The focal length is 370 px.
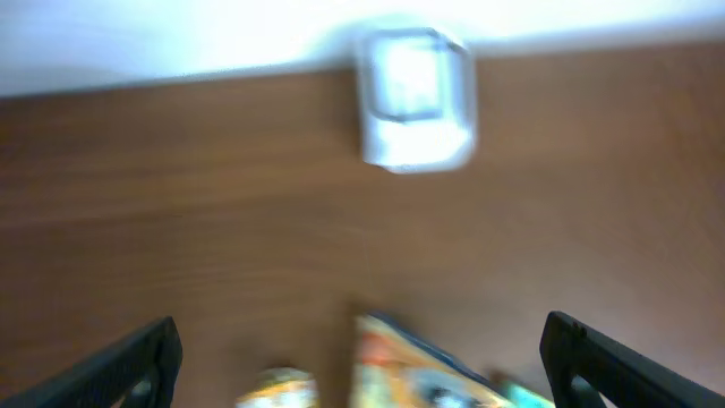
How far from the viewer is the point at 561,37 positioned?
1.470 feet

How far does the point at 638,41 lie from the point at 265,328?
0.555 meters

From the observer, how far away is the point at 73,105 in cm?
39.1

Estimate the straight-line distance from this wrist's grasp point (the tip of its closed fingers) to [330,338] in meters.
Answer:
0.285

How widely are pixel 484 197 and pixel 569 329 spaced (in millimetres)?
331

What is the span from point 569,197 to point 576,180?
0.022 meters

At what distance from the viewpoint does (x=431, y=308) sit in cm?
37.3

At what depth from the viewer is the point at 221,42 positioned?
0.406 metres

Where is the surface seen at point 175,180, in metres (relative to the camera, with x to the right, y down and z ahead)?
(-0.198, -0.025, 0.382)

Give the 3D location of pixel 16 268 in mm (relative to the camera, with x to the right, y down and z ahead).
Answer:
(-340, 62, 355)

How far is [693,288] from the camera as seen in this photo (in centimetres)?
39.5

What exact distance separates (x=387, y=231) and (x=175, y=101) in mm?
271

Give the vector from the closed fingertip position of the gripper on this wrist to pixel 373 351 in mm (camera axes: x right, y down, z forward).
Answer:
(9, 93, 222)

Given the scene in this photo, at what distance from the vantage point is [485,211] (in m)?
0.397

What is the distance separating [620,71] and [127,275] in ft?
1.967

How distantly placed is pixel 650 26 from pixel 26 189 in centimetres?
74.2

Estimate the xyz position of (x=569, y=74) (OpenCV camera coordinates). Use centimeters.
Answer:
(24.6, -15.7, 43.8)

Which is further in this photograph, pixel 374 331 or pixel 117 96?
pixel 117 96

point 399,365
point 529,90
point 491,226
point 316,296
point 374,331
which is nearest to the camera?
point 399,365

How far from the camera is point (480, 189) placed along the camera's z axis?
402 millimetres

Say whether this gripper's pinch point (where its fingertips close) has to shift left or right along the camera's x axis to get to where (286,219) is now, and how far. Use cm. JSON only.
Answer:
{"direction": "left", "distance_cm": 8.0}

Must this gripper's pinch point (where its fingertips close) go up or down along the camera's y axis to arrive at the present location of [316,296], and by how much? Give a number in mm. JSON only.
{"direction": "down", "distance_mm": 58}

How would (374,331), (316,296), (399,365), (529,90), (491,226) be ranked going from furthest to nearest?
(529,90) > (491,226) > (316,296) > (374,331) > (399,365)

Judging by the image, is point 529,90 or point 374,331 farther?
point 529,90

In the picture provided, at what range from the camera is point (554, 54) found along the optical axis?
0.442 m

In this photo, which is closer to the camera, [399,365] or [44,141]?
[399,365]

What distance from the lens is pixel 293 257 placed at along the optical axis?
375 mm
